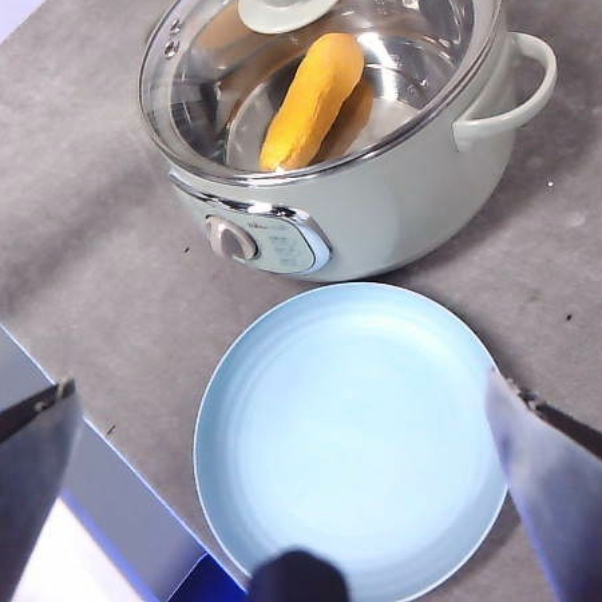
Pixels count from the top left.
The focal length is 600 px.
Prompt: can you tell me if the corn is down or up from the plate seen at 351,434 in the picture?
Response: up

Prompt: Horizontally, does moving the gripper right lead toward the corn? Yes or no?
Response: Yes

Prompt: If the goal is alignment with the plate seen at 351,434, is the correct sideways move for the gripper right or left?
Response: right

